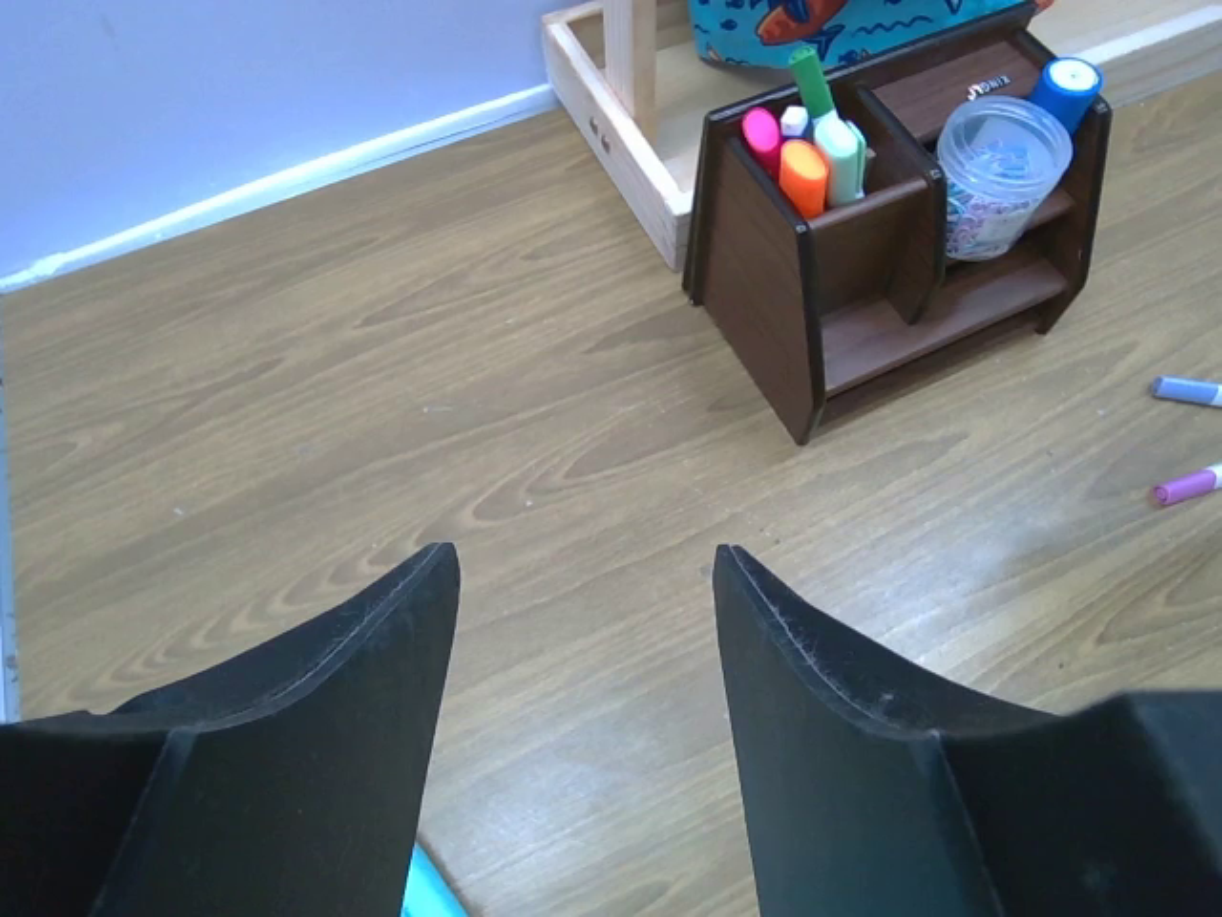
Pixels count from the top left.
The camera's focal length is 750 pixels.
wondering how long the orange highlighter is close to 1.3 inches
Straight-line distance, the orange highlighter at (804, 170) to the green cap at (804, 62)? Approximately 2.0 inches.
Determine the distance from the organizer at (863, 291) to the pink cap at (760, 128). I get 4.5 inches.
